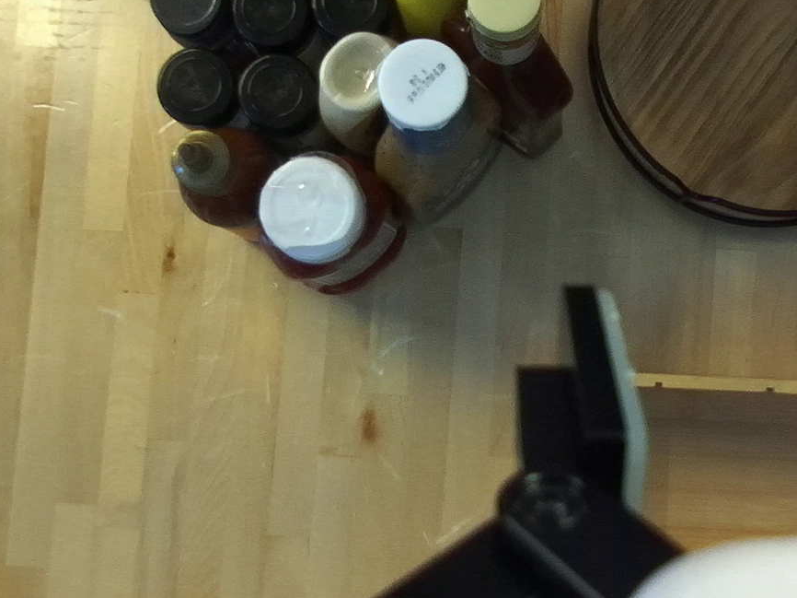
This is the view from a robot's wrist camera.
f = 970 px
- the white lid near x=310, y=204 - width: 5.5 cm
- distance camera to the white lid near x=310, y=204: 49.4 cm
